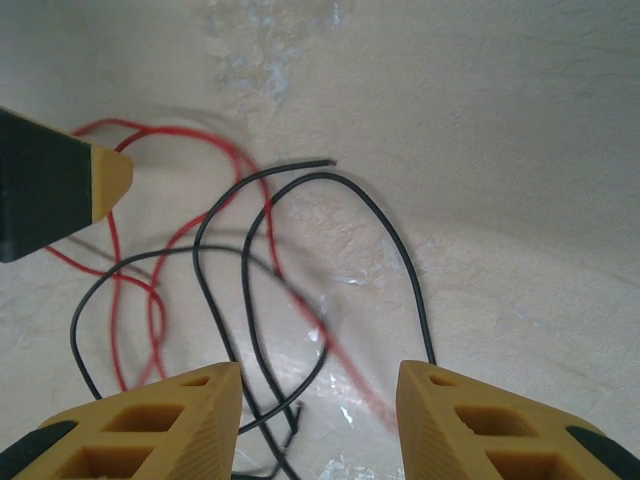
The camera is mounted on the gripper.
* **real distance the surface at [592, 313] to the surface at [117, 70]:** 280 mm
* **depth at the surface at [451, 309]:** 184 mm
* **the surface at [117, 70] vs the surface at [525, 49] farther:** the surface at [117, 70]
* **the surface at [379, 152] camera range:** 191 mm
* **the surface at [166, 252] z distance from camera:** 229 mm
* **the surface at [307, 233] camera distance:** 203 mm
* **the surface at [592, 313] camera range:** 167 mm
